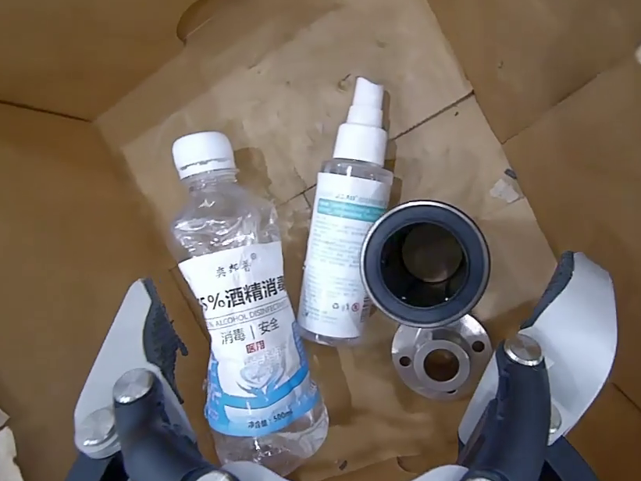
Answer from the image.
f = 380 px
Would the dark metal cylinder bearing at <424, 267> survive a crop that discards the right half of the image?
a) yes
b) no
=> b
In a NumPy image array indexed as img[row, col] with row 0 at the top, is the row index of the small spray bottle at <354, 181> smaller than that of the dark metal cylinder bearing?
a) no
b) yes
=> b
